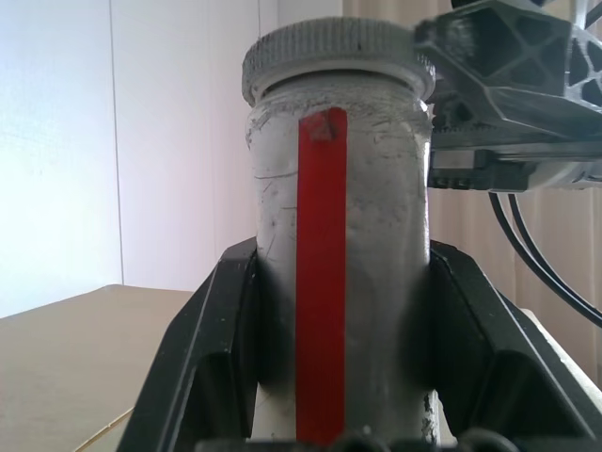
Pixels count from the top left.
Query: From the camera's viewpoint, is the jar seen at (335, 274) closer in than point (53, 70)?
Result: Yes
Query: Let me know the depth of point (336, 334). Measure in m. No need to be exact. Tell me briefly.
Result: Point (336, 334) sits about 0.07 meters away.
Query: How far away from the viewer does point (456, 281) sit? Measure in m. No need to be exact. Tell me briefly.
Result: It's about 0.07 meters away.
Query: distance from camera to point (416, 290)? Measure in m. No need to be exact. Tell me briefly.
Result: Approximately 0.07 meters.
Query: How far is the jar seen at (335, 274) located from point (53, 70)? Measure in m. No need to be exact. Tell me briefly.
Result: Around 0.80 meters, point to point.
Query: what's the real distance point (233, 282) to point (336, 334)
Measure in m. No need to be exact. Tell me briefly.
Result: Roughly 0.02 meters.
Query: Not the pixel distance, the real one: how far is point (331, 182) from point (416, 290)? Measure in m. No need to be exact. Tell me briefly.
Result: Estimated: 0.03 meters.
